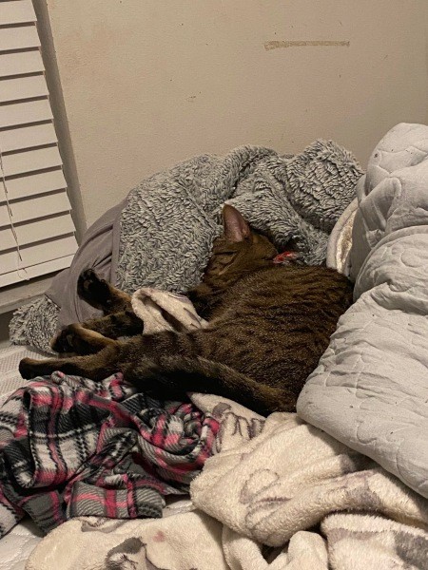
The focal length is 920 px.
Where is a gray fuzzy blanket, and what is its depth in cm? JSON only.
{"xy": [193, 223], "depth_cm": 174.5}
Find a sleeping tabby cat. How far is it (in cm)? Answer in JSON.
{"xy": [236, 332], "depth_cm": 147.8}
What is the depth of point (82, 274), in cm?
171.2
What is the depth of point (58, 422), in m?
1.335
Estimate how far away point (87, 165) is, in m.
1.914
